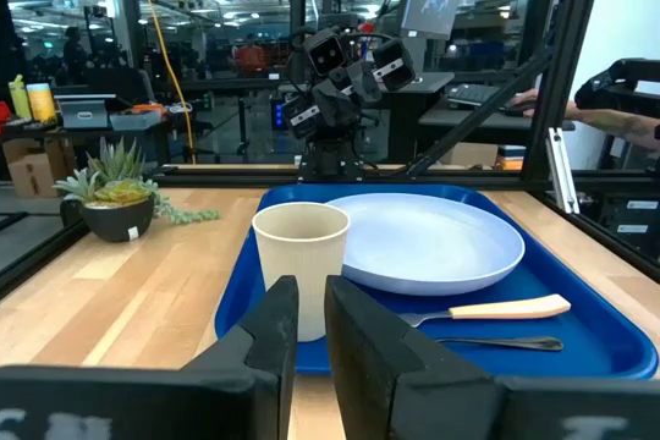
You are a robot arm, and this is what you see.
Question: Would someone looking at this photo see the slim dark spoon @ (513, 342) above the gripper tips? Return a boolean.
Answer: false

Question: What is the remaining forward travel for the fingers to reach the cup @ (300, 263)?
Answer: about 18.8cm

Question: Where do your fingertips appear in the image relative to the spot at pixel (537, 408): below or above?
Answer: above

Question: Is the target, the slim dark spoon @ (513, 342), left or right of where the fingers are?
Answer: right

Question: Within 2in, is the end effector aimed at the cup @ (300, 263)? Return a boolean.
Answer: false

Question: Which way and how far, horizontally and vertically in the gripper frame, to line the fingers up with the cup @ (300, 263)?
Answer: right: 1.1cm, down: 8.1cm

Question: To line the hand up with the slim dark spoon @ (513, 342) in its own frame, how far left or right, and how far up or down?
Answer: right: 19.8cm, down: 15.6cm

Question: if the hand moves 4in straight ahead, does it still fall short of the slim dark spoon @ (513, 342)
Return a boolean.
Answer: true

